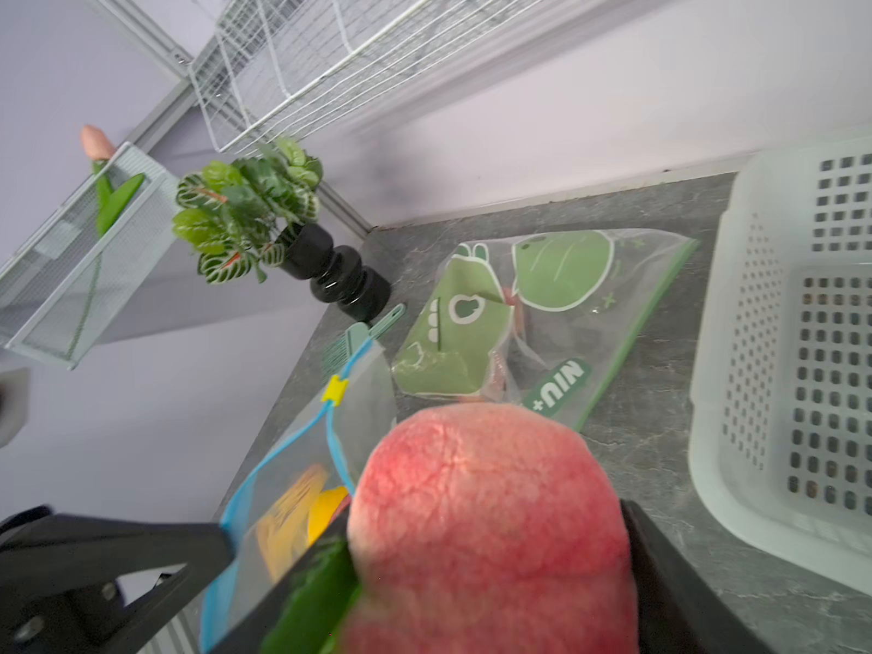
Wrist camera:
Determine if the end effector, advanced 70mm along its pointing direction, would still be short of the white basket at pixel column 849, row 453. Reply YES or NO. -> YES.
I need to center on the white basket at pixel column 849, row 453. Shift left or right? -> Confirmed: right.
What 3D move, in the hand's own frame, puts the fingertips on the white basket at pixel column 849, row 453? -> You'd move 247mm to the right, 102mm down and 125mm forward.
